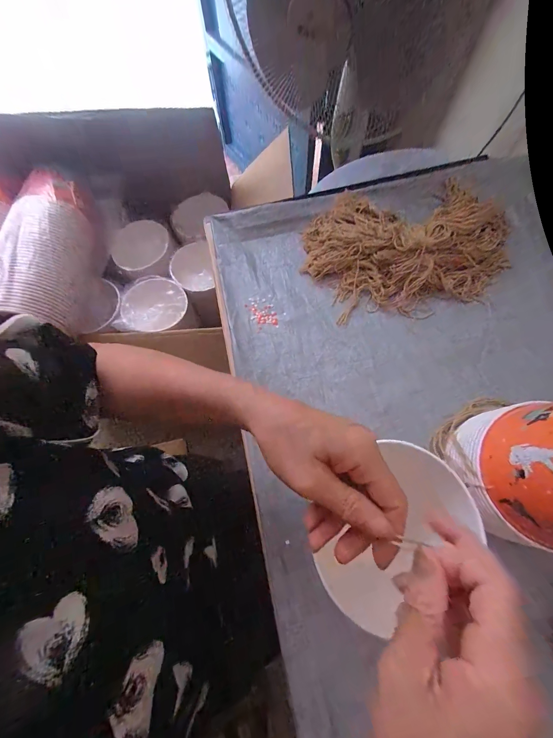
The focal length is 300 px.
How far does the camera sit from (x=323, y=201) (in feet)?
1.889

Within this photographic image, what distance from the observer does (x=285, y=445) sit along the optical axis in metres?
0.207

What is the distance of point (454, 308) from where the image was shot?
1.675 ft

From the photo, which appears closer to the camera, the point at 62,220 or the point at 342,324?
the point at 342,324

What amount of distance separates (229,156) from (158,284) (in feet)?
4.216

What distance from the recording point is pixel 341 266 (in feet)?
1.731

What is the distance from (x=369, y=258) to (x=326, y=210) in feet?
0.450

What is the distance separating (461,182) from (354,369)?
46.1 centimetres

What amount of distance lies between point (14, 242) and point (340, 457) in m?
0.789

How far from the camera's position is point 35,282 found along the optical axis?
64.6 centimetres

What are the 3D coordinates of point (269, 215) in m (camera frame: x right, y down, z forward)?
(-0.013, -0.295, 0.573)

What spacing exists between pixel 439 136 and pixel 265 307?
936mm

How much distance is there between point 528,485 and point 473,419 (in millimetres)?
151

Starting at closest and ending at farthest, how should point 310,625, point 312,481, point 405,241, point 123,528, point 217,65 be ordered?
point 312,481, point 123,528, point 310,625, point 405,241, point 217,65

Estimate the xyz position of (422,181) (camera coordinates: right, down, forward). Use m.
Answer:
(0.278, -0.359, 0.569)

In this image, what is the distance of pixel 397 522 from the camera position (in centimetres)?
20.6

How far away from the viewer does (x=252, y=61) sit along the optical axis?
1.208 metres

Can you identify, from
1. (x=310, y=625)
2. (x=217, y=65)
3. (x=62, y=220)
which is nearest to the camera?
(x=310, y=625)

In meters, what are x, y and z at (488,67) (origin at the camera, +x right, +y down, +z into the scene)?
(0.553, -0.784, 0.775)

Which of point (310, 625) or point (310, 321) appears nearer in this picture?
point (310, 625)

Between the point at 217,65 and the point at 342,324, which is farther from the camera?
the point at 217,65

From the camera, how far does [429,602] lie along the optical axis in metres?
0.166

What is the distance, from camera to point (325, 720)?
0.275 meters
